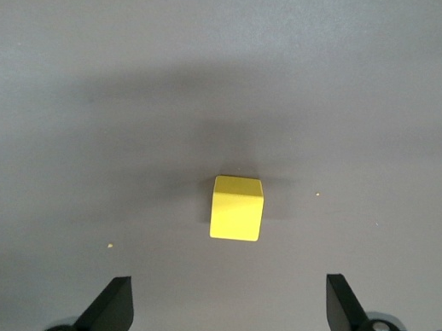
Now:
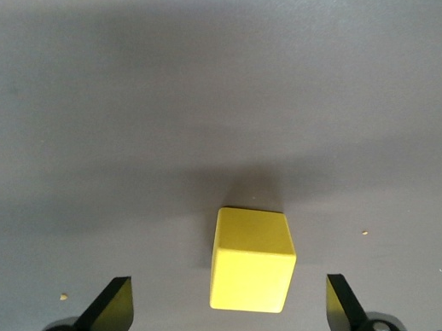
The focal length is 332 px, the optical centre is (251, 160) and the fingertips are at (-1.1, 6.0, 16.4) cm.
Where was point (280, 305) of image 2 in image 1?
[255, 234]
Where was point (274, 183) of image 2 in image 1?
[253, 158]
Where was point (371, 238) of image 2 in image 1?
[323, 198]
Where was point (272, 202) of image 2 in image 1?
[251, 172]
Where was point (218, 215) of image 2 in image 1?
[215, 179]
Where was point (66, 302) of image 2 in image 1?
[112, 249]
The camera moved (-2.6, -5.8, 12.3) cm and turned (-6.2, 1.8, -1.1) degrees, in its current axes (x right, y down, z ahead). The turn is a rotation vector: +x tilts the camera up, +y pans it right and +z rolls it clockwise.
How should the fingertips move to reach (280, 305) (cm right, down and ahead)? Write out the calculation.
Match in image 1: (255, 234)
Lens distortion: small
Without the rotation = (255, 234) rotated by (6.2, -1.8, 1.1) degrees = (244, 197)
Shift in y = 197 - 305 = -108 px
Pixels from centre = 197 - 160 = 37 px
Depth = (focal length × move down - pixels from centre × move ahead) / shift = (332 × (-5.8) - 37 × 12.3) / (-108) = (-1925.6 - 455.1) / (-108) = -2380.7 / (-108) = 22.0 cm
Right of the camera = (x - centre x) × depth / focal length = (280 - 251) × 22.0 / 332 = 1.9 cm
Down from the camera = (y - centre y) × depth / focal length = (305 - 160) × 22.0 / 332 = 9.6 cm
From the fingertips = (right, down, depth) - fingertips = (1.9, 9.6, 22.0) - (-1.1, 6.0, 16.4) = (3.0, 3.6, 5.6) cm
Would closing now pinch that exact spot? no
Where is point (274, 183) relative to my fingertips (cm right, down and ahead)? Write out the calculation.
Match in image 1: (253, 158)
Lens distortion: small
Without the rotation = (253, 158) rotated by (6.2, -1.8, 1.1) degrees = (243, 122)
Shift in y = 122 - 183 = -61 px
Pixels from centre = 122 - 160 = -38 px
Depth = (focal length × move down - pixels from centre × move ahead) / shift = (332 × (-5.8) - (-38) × 12.3) / (-61) = (-1925.6 - (-467.4)) / (-61) = -1458.2 / (-61) = 23.9 cm
Right of the camera = (x - centre x) × depth / focal length = (274 - 251) × 23.9 / 332 = 1.7 cm
Down from the camera = (y - centre y) × depth / focal length = (183 - 160) × 23.9 / 332 = 1.7 cm
From the fingertips = (right, down, depth) - fingertips = (1.7, 1.7, 23.9) - (-1.1, 6.0, 16.4) = (2.8, -4.3, 7.5) cm
Would closing now pinch that exact spot? no
